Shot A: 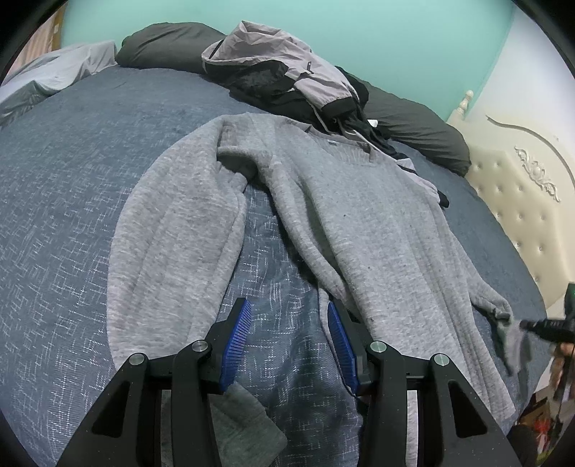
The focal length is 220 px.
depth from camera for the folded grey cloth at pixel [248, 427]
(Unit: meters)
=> 0.098
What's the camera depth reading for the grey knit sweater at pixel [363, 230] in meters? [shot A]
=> 0.225
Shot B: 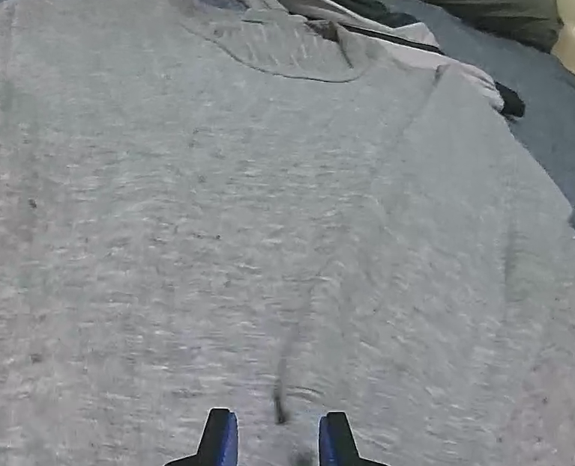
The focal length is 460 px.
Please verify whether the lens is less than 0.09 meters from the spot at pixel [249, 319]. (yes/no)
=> no
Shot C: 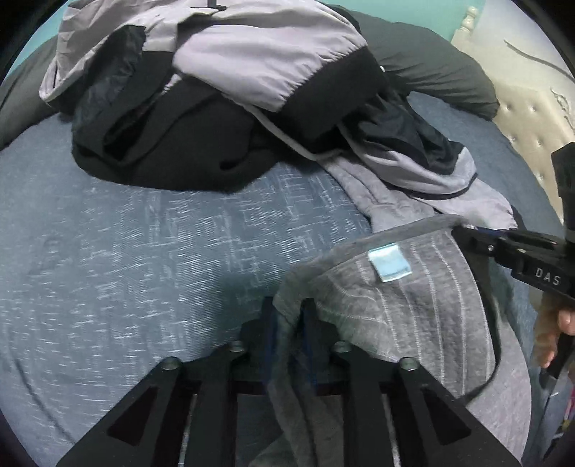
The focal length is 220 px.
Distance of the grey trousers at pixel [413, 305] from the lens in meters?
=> 0.111
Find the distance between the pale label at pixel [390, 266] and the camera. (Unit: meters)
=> 0.124
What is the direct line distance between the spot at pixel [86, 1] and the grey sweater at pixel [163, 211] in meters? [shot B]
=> 0.244
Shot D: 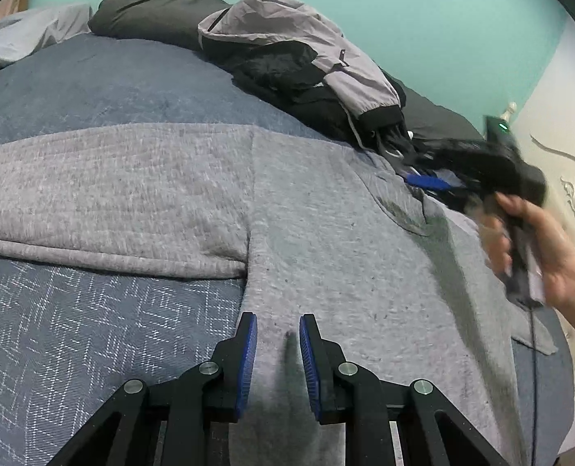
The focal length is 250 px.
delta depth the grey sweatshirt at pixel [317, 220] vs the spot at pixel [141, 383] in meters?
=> 0.164
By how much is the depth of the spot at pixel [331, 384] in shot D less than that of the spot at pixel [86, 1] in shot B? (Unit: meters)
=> 0.241
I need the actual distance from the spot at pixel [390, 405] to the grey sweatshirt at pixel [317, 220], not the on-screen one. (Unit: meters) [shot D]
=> 0.176
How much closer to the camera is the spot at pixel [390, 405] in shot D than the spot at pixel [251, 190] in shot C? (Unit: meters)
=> 0.105
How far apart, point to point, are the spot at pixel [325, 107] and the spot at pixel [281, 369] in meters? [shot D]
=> 0.419
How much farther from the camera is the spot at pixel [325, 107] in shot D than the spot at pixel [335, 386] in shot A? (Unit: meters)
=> 0.271
